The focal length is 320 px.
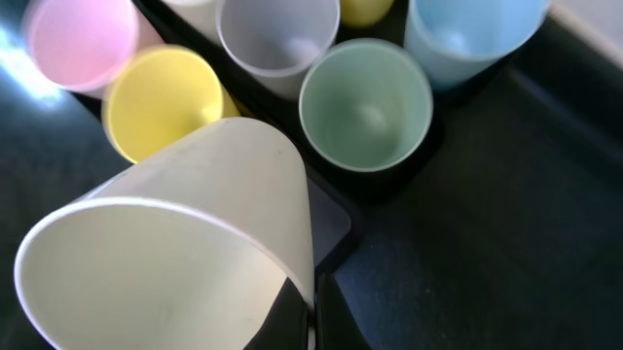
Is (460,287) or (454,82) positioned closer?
(454,82)

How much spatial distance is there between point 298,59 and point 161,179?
0.226 m

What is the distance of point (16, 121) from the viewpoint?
0.300 meters

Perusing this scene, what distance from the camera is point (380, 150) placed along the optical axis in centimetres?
25.3

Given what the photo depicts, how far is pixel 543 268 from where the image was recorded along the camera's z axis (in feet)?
0.811

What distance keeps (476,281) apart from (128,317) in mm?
246

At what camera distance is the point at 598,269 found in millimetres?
243

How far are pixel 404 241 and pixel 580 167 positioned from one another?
0.149 meters

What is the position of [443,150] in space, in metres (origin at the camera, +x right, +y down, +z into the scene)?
(0.108, -0.023, 0.258)

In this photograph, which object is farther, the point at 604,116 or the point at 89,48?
the point at 604,116

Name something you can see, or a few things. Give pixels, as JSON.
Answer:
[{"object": "blue cup", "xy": [471, 28]}]

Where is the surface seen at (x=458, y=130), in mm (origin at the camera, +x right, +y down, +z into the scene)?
(121, -39, 258)

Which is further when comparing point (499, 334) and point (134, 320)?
point (499, 334)

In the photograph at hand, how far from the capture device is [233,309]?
0.379 feet

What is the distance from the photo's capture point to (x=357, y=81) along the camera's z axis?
0.714ft

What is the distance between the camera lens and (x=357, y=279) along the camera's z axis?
0.848 ft

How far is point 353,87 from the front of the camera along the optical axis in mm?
225

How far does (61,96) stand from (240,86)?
176mm
